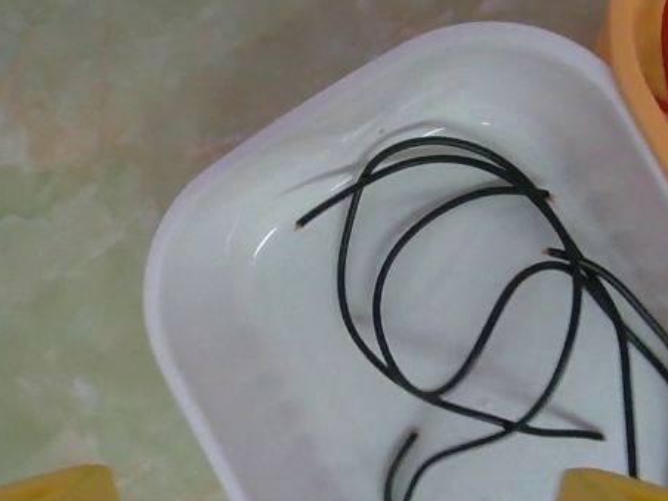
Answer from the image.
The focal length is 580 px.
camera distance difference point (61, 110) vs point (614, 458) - 4 centimeters.
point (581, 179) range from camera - 21 centimeters.
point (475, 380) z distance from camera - 23 centimeters.
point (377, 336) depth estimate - 23 centimeters.
